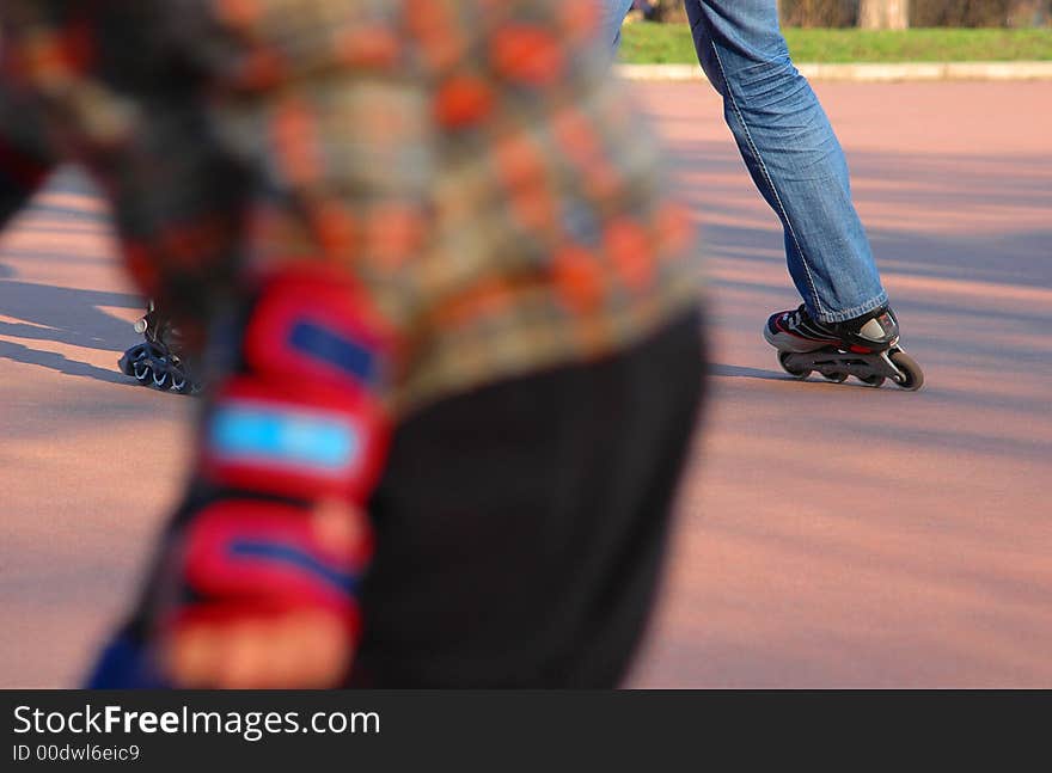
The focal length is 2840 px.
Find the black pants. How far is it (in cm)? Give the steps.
Pixel: (531, 525)
Edges: (391, 686), (696, 317)
Span in the image = √((696 - 391)² + (686 - 317)²) = 479 px
True span ≈ 35.6 cm
Distance = focal length × true span / span in the image = 2840 × 35.6 / 479 = 211.1 cm
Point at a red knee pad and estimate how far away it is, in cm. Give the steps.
Pixel: (273, 562)
Edges: (184, 564), (368, 557)
Span in the image = √((368 - 184)² + (564 - 557)²) = 184 px
True span ≈ 12.4 cm
Distance = focal length × true span / span in the image = 2840 × 12.4 / 184 = 191.4 cm
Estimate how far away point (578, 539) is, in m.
2.128
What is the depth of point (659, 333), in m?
2.204
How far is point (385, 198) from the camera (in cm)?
191.7
